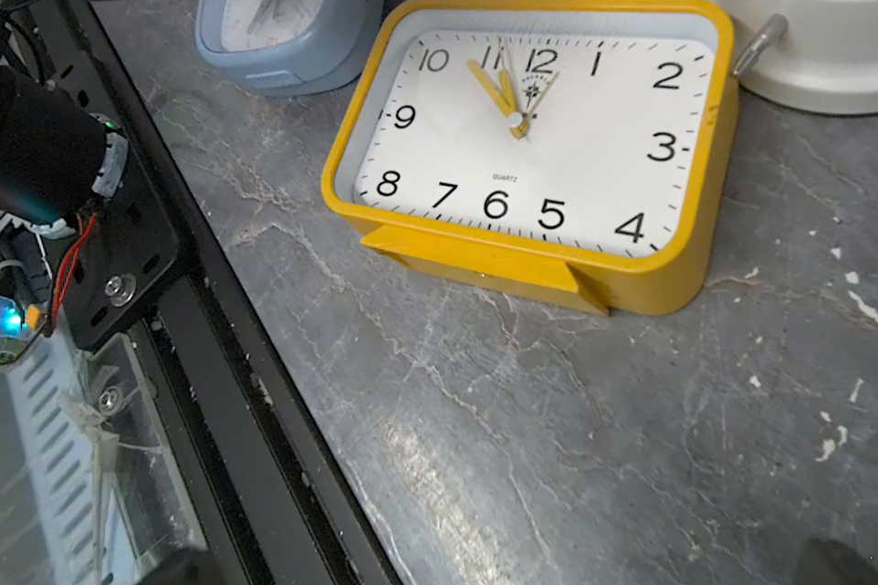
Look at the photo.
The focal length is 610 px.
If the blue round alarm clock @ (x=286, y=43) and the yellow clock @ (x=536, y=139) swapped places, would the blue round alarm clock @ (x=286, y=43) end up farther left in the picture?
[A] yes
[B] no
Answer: [B] no
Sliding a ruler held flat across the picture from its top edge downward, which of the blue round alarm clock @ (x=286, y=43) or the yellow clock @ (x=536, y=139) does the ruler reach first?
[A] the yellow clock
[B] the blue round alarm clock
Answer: [B] the blue round alarm clock
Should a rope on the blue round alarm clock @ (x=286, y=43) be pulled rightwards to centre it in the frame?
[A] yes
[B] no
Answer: [A] yes
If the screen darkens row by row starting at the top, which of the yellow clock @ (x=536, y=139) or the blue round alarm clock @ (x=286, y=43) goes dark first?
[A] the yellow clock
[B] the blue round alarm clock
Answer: [B] the blue round alarm clock
